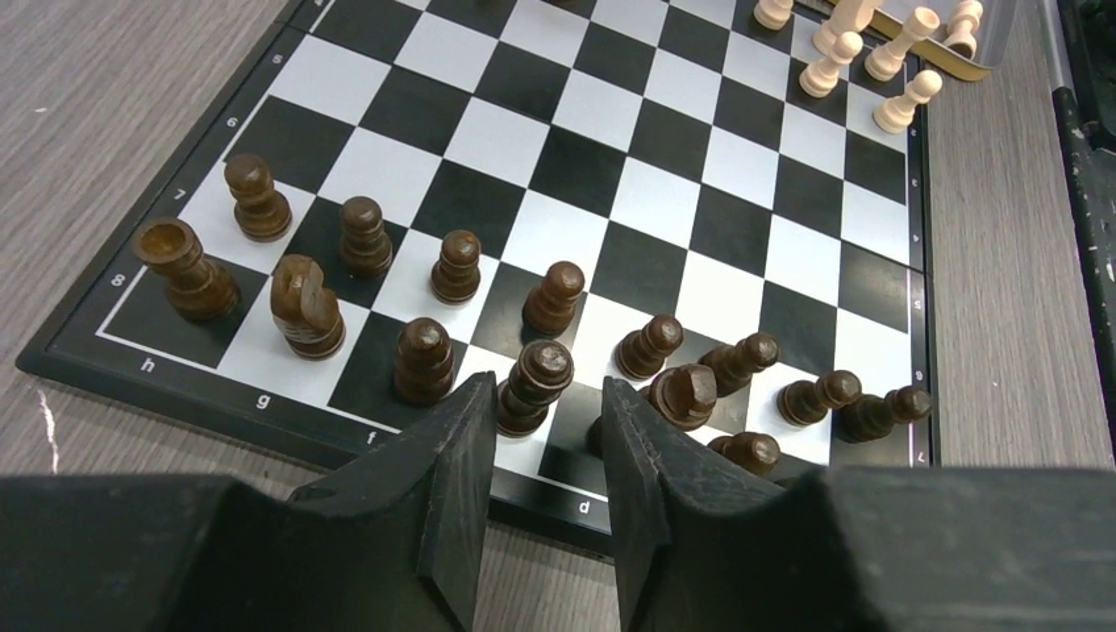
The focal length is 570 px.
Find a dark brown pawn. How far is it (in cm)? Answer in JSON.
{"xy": [261, 211], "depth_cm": 16.5}
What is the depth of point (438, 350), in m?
0.14
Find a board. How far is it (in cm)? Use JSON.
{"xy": [598, 131], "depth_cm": 22.3}
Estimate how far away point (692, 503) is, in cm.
6.5
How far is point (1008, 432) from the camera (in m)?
0.23
